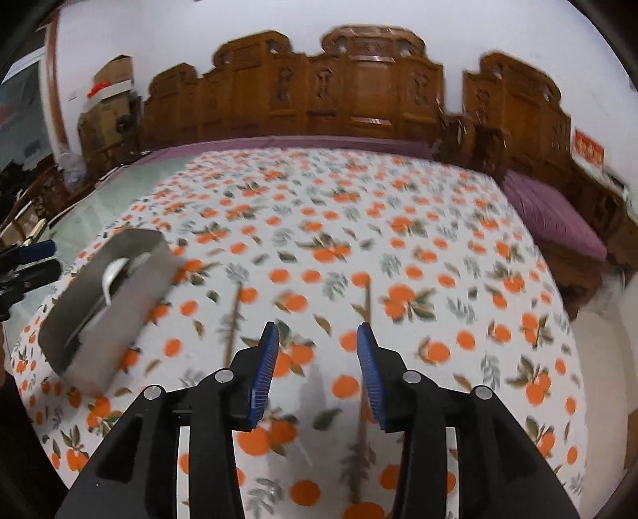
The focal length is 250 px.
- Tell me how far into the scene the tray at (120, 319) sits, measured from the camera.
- approximately 7.1 inches
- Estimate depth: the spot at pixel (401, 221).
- approximately 13.1 inches
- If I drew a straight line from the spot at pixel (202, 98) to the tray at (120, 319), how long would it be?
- approximately 63.2 inches
